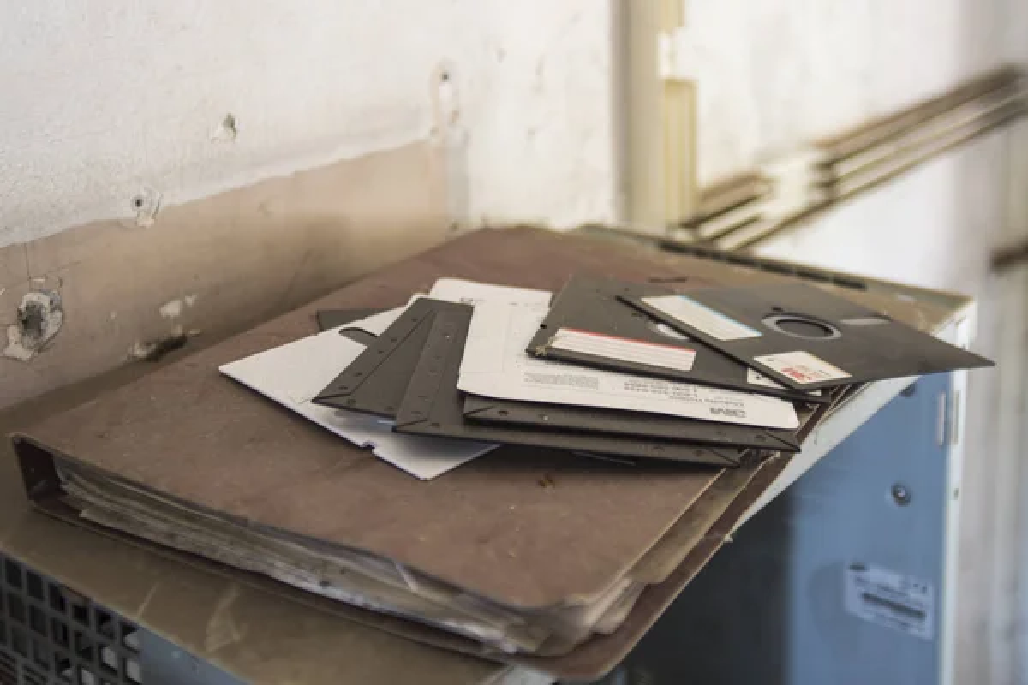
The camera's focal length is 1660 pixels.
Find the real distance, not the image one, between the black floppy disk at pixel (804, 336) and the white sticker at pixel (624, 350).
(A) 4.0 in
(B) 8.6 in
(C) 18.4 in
(A)
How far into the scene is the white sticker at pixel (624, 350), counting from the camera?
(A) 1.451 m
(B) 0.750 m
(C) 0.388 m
(B)
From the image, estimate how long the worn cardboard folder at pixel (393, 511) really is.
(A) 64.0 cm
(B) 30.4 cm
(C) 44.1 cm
(B)
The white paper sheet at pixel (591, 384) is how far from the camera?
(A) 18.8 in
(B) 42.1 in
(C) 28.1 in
(C)
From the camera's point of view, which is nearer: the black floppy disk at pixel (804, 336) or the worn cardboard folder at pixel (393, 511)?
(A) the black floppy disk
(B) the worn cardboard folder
(B)
